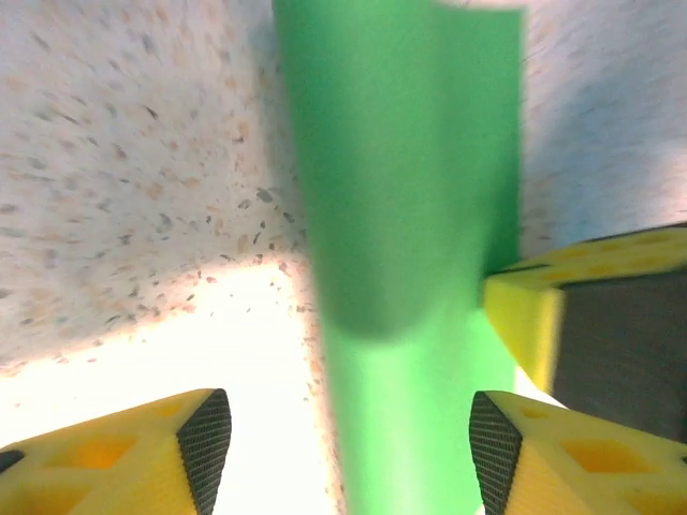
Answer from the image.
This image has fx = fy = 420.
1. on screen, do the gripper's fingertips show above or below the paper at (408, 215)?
Below
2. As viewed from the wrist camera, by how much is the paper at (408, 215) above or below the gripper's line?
Up: 29 millimetres
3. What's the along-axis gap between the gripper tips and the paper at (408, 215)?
44 millimetres
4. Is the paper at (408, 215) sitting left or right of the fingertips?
Right
